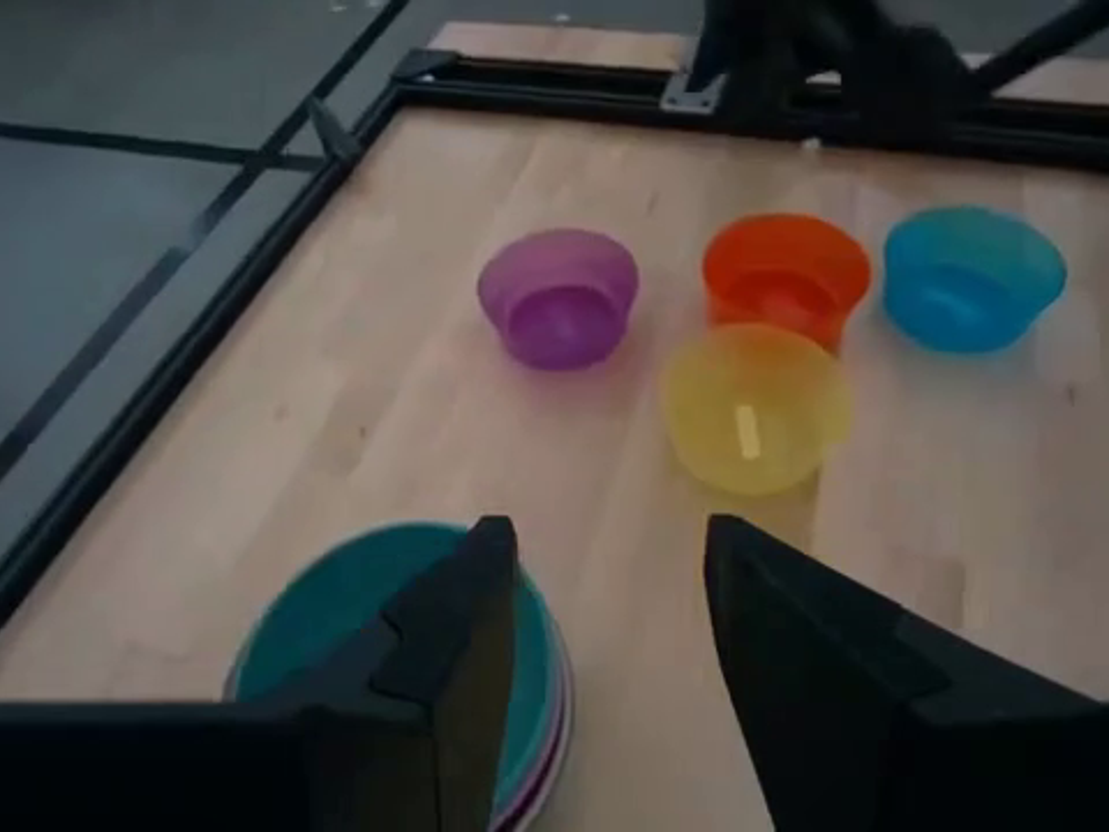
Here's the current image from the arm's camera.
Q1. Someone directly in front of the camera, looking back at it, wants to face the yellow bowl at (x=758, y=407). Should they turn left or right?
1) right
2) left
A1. 2

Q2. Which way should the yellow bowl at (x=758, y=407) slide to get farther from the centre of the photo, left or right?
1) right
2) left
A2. 1

